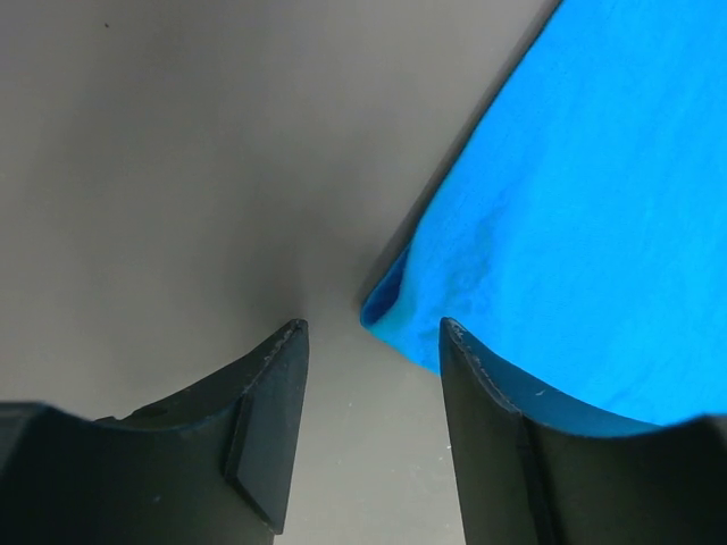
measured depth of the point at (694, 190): 22.8 cm
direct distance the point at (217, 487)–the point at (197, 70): 10.3 cm
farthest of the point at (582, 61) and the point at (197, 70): The point at (582, 61)
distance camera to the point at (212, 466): 6.5 cm
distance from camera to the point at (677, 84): 19.9 cm
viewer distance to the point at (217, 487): 6.7 cm
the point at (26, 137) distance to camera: 10.6 cm
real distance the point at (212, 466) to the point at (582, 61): 18.6 cm
